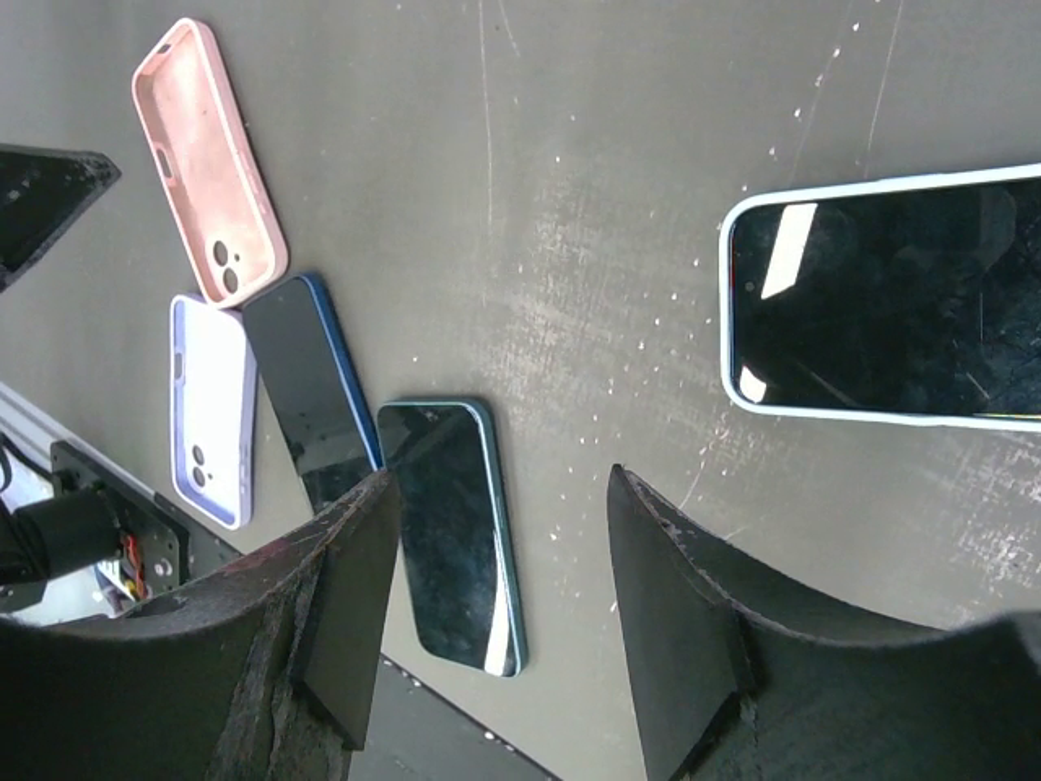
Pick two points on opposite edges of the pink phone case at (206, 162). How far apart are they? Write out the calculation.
Actual size ~ 15.3 cm
Edge pixels: (163, 38), (251, 293)
Apparent size = sqrt((251 - 163)**2 + (293 - 38)**2) = 270 px
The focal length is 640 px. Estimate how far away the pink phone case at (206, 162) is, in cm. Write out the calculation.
Distance from the camera = focal length * actual size / apparent size = 640 * 15.3 / 270 = 36.3 cm
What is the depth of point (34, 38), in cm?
45.5
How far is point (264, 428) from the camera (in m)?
0.405
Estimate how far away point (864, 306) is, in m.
0.202
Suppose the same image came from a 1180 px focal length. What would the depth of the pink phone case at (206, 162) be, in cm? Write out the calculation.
Distance from the camera = focal length * actual size / apparent size = 1180 * 15.3 / 270 = 66.9 cm
